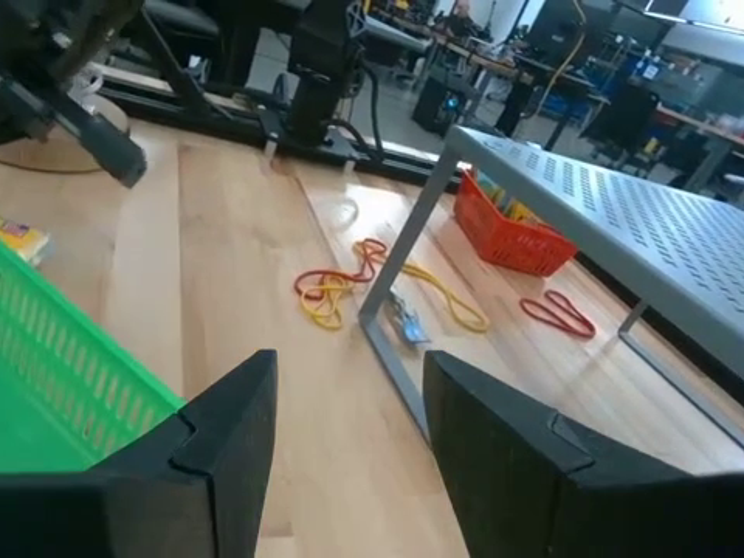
Prompt: If the round wooden disc were removed, would the number of items to the right of the gripper, from the camera's view, go down?
Response: No.

Prompt: If you pull the round wooden disc toward the centre of the photo, on which side of it are you, right or left?
Response: Right.

